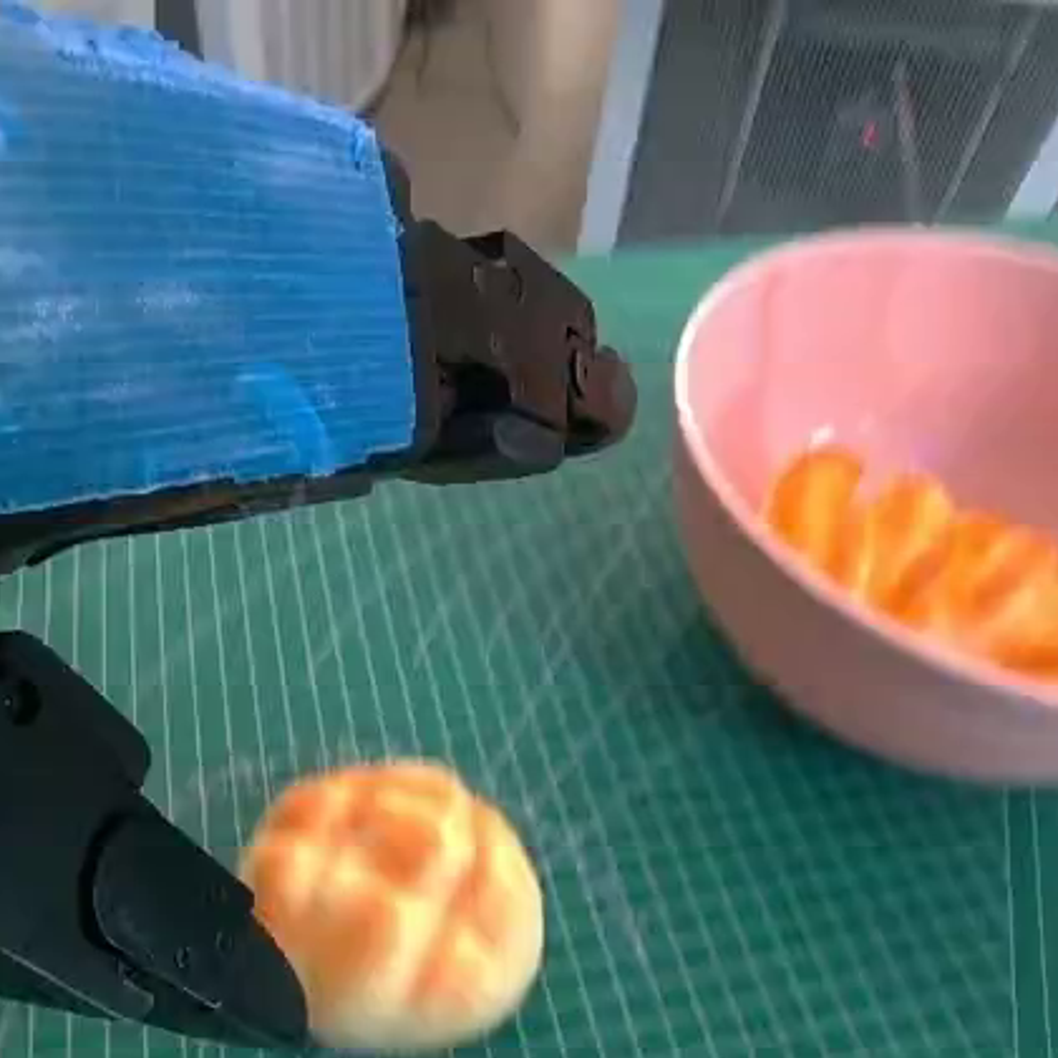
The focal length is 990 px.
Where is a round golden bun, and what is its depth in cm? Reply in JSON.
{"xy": [394, 900], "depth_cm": 22.5}
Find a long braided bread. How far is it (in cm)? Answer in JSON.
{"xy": [940, 560], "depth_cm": 26.7}
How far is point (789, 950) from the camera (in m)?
0.272
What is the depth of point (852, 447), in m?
0.357
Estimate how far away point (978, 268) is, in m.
0.333
